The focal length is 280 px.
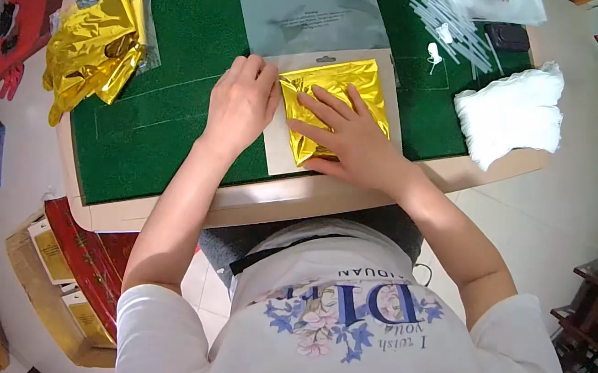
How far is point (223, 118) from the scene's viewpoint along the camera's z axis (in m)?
0.29

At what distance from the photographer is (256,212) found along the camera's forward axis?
0.46m

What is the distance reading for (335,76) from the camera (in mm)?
357

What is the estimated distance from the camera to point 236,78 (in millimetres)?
293

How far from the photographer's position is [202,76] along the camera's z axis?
1.178 ft

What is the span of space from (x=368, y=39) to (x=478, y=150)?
228 mm

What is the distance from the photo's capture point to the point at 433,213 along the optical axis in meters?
0.31

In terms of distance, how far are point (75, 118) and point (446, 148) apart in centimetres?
61.7

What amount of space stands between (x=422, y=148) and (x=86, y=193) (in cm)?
54.7

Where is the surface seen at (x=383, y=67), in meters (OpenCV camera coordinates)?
(0.119, -0.169, 0.360)

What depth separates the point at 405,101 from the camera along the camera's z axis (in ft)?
1.24

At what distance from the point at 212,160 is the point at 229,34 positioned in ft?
0.64

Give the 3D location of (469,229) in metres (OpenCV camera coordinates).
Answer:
(0.210, 0.055, 0.298)

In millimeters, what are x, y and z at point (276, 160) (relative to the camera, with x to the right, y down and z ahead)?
(-30, -35, 379)

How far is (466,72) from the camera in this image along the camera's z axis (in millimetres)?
368

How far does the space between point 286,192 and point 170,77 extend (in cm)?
24.1

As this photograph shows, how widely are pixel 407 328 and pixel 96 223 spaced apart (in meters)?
0.48

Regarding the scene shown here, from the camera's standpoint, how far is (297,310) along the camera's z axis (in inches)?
9.83
